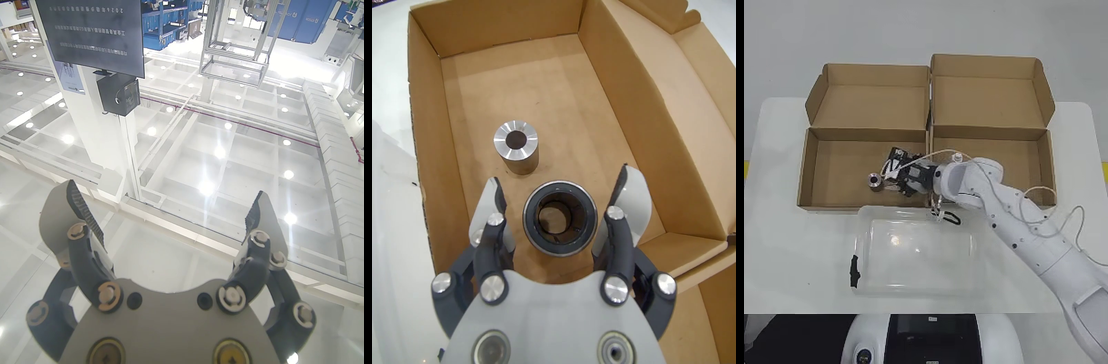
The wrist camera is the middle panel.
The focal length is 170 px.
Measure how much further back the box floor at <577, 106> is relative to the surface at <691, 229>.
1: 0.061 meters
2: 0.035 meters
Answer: 1: 0.061 meters
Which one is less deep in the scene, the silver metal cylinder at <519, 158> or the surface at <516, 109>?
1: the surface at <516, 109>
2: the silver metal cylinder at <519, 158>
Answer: 2: the silver metal cylinder at <519, 158>
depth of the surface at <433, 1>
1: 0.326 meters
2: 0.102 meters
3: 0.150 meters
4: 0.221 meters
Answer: 3: 0.150 meters
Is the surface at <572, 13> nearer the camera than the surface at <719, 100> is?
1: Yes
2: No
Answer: 1: Yes
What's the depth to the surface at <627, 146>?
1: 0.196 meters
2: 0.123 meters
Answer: 1: 0.196 meters
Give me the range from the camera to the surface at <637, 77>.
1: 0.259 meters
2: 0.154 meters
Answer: 2: 0.154 meters
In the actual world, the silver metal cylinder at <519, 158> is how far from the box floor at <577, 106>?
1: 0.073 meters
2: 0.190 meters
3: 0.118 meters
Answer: 3: 0.118 meters
